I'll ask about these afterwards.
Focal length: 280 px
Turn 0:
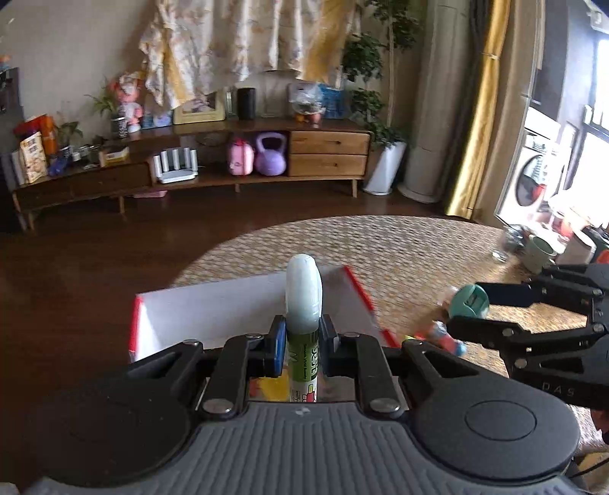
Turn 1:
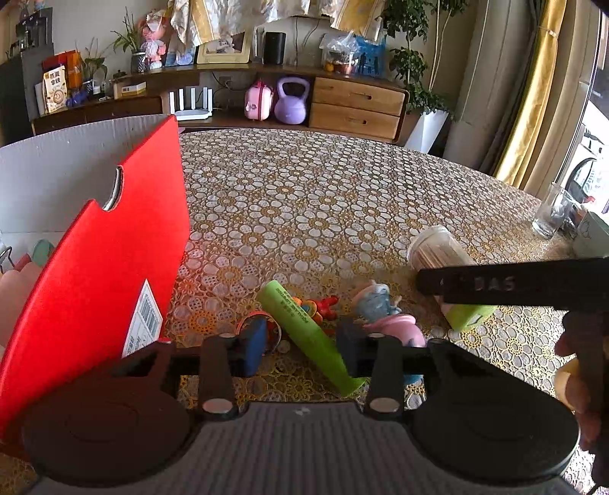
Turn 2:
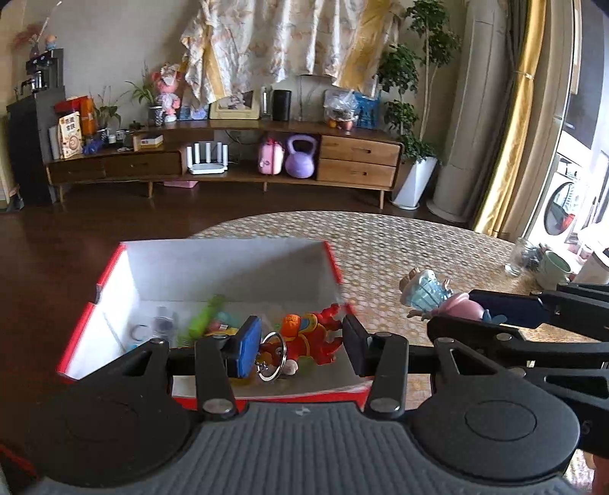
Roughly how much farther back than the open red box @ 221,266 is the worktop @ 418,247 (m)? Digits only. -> 0.2
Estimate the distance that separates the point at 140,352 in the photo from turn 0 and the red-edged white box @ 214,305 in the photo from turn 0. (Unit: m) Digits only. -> 0.1
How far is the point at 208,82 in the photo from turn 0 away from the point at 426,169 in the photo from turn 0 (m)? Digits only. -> 1.6
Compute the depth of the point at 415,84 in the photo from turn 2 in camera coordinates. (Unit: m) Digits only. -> 1.5
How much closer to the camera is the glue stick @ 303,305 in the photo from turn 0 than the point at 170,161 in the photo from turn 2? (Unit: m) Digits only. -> 1.5
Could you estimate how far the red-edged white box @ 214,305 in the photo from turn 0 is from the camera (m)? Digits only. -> 0.4
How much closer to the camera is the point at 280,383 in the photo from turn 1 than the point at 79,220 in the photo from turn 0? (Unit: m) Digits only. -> 1.4
